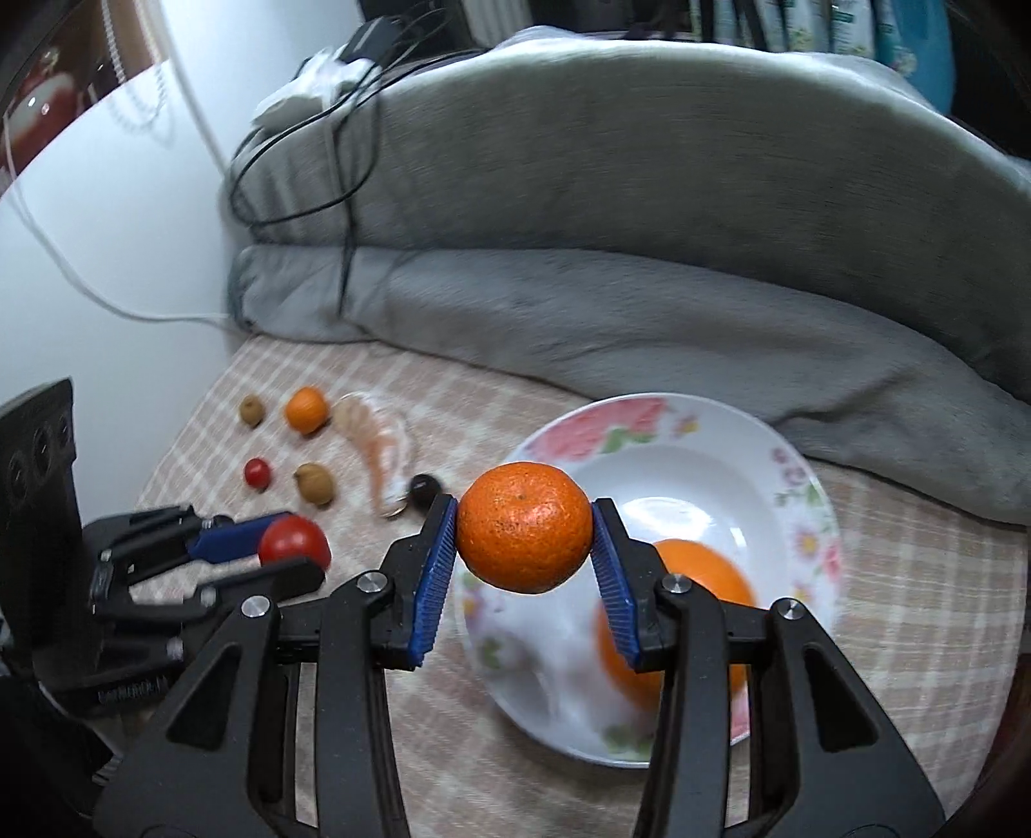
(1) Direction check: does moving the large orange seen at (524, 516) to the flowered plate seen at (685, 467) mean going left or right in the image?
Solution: right
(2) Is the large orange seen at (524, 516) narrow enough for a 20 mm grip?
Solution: no
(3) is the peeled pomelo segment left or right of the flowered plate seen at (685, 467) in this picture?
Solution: left
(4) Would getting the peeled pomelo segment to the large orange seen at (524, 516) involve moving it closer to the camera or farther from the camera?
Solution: closer
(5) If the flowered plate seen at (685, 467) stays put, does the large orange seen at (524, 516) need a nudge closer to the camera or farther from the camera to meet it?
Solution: farther
